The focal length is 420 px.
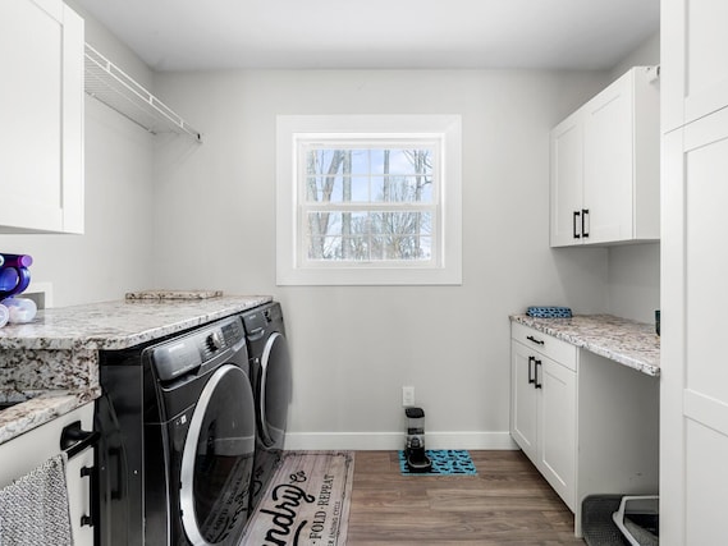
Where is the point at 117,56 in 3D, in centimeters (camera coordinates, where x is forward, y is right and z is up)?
(234, -134, 118)

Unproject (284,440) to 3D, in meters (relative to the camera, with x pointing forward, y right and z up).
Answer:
(2.63, -0.49, -1.04)

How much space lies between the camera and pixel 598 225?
2167mm

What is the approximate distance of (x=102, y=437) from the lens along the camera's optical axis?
1.07 meters

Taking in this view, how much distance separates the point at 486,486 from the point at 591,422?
0.74m

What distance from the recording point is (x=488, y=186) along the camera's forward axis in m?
2.69

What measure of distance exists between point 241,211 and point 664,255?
226 centimetres

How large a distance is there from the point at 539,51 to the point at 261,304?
7.15 ft

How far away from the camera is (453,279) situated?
2.69m

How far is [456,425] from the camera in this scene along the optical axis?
8.88 feet

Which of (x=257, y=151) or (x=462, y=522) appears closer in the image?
(x=462, y=522)

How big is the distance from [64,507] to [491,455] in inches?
91.8

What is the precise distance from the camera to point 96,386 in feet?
3.44

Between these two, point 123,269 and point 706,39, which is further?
point 123,269

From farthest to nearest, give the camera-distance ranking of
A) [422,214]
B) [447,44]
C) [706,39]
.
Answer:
[422,214]
[447,44]
[706,39]

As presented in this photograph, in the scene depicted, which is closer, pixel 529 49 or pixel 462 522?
pixel 462 522

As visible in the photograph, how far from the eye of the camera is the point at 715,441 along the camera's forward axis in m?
1.13

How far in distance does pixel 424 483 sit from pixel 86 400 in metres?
1.81

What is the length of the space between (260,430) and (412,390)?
1.05 metres

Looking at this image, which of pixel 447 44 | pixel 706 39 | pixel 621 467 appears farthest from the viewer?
pixel 447 44

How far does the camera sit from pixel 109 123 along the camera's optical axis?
228 centimetres

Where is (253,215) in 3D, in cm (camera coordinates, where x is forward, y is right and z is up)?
(273, -70, 37)

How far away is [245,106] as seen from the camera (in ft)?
8.89
